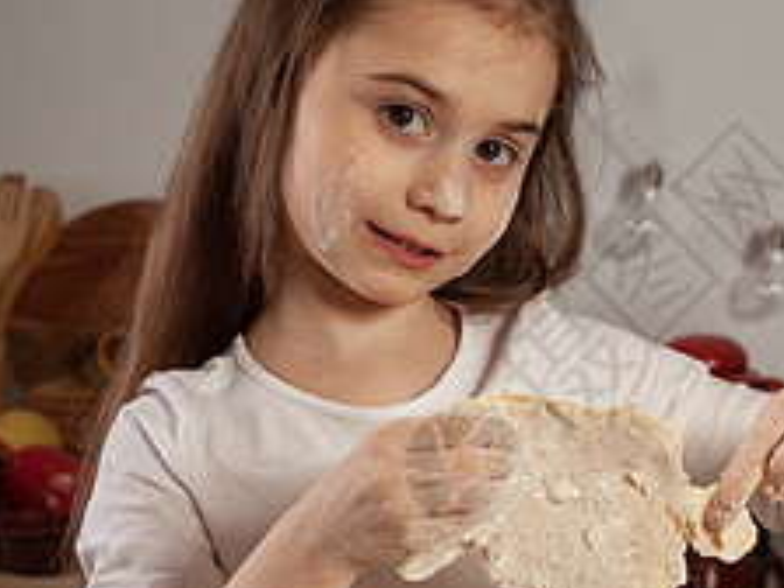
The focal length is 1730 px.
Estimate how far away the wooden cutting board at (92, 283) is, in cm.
219.5
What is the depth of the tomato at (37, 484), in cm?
189.3
